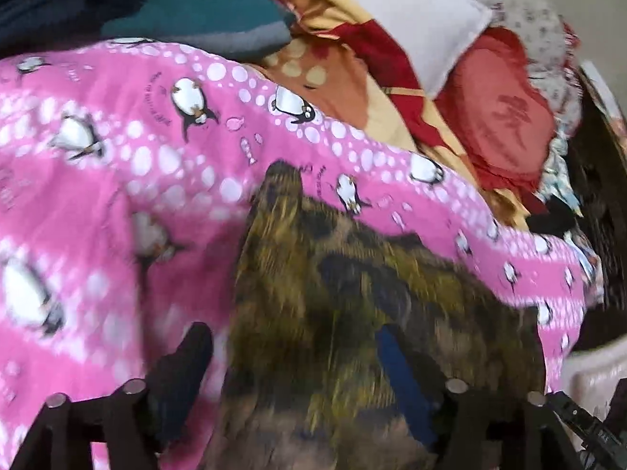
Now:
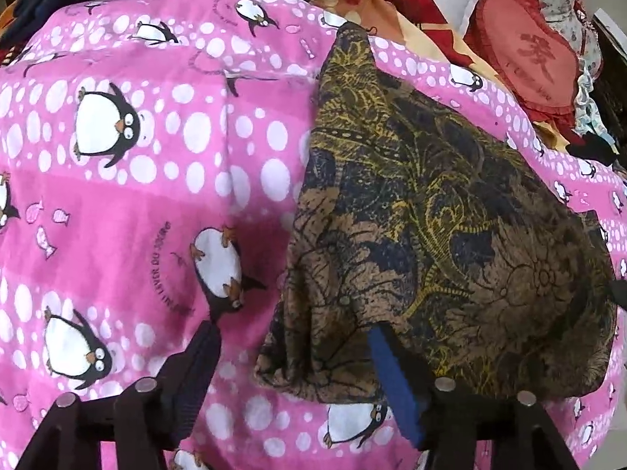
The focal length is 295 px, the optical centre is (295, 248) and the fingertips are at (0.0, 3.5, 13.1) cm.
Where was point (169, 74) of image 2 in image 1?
[83, 248]
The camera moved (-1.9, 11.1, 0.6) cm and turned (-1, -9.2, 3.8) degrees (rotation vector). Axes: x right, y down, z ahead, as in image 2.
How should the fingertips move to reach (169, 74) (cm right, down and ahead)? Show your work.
In image 1: (83, 248)
Lens distortion: too large to triangulate
Depth by eye ~ 14.5 cm
Right of the camera ~ -7.7 cm
Down from the camera ~ -10.7 cm
From the fingertips = (right, down, depth) - fingertips = (-7.7, -10.7, 14.5) - (0.0, 3.5, 13.1) = (-7.7, -14.2, 1.4) cm
Would closing now pinch that exact spot? no
